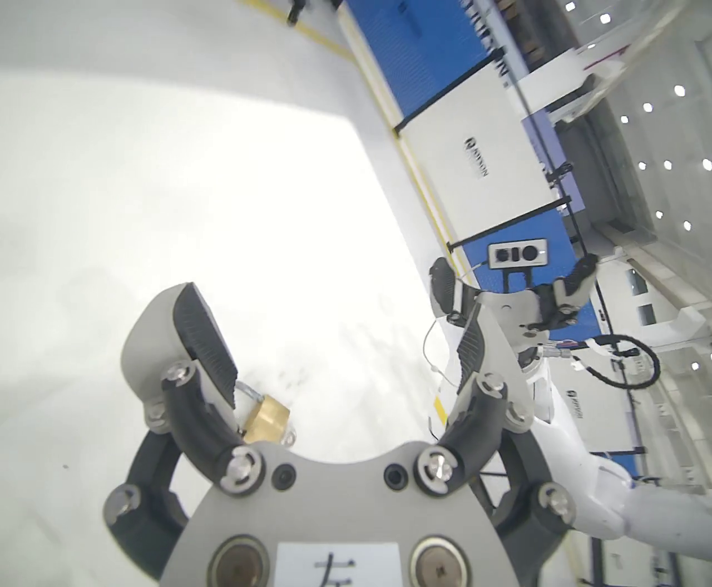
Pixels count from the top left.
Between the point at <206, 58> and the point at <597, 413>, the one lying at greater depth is the point at <597, 413>.
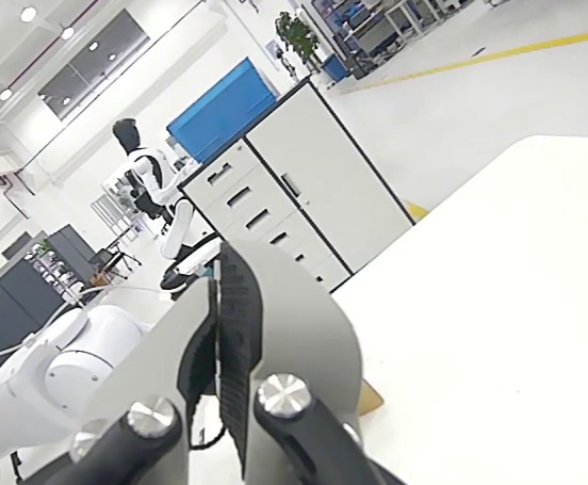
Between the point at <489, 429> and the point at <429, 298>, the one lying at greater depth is the point at <429, 298>.
